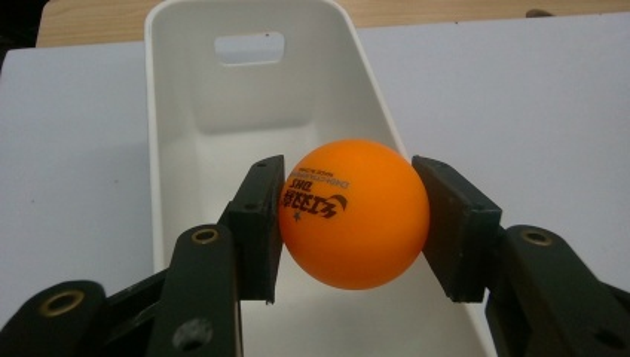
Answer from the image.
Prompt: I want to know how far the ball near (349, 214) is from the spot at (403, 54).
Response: Around 27.1 cm

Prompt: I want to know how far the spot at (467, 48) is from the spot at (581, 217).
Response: Around 18.5 cm

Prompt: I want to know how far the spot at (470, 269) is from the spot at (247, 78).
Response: Around 17.4 cm

